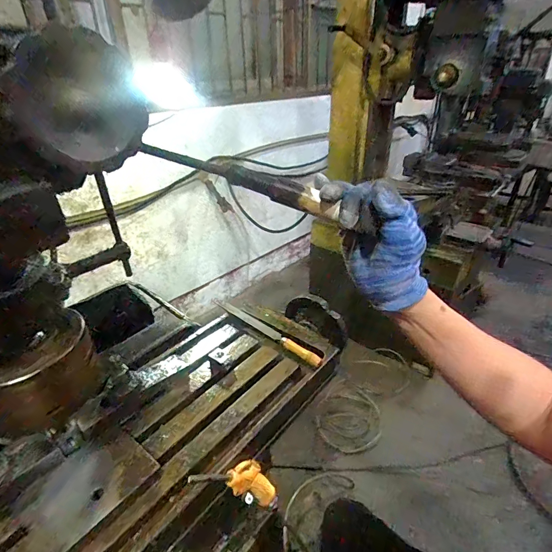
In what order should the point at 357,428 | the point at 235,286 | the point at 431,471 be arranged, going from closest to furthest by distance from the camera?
the point at 431,471 → the point at 357,428 → the point at 235,286

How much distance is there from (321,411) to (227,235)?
1125 mm

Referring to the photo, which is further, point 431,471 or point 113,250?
point 431,471

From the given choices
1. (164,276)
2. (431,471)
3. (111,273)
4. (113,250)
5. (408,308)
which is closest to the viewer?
(408,308)

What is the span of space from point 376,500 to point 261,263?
1.612 meters

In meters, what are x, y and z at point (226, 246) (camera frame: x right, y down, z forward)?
(-0.297, -0.178, 2.200)

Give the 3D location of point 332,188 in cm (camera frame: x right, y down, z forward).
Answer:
(5.2, -8.1, 33.1)

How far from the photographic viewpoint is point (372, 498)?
128.3 cm

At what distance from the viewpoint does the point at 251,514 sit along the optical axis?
593mm

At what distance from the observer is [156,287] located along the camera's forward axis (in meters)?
1.893

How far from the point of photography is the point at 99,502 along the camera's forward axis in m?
0.416

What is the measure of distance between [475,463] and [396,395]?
40.5cm

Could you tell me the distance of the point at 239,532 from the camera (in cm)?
57.5

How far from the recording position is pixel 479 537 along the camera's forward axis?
117.7 cm

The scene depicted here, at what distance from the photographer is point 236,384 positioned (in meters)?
0.568

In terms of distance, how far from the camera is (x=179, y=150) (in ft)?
6.161

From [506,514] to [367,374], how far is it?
27.45 inches

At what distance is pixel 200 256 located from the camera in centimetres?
206.5

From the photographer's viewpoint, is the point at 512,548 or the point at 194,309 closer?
the point at 512,548

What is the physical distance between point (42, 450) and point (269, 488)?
12.33 inches

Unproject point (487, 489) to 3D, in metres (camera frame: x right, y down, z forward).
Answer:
(0.754, 0.759, 1.293)

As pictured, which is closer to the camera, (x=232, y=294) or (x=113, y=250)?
(x=113, y=250)

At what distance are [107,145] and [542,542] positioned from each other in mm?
1590
